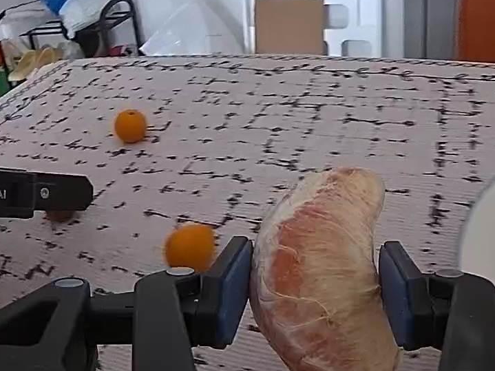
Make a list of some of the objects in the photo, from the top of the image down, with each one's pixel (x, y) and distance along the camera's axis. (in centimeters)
- orange fruit: [130, 126]; 35.2 cm
- orange fruit: [192, 246]; 23.6 cm

